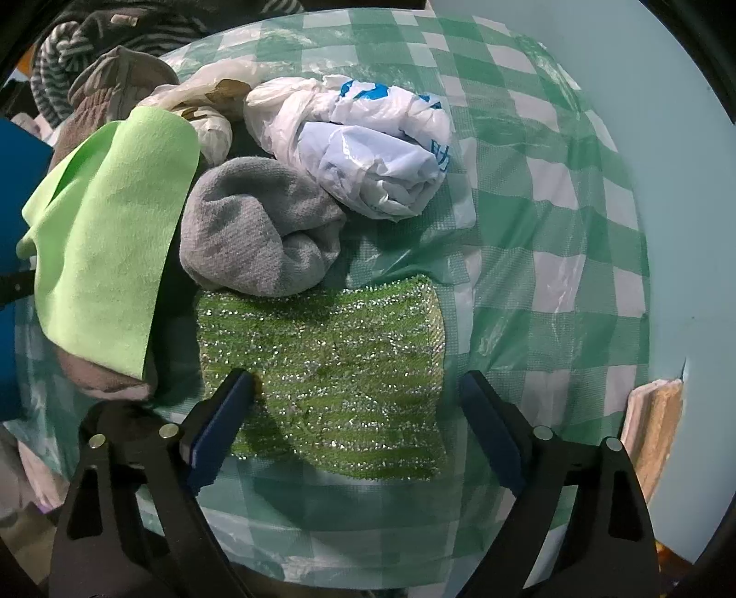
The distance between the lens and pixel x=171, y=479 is 0.048 m.
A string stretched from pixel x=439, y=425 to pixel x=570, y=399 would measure 0.063 m.
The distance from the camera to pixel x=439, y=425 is 0.094 m.
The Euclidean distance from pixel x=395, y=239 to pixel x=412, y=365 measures 0.046 m.
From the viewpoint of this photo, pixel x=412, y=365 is 0.096 m away.
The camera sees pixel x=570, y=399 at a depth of 0.092 m.
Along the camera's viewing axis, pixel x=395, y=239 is 0.101 m out.
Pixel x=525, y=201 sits 0.103 m from the camera.
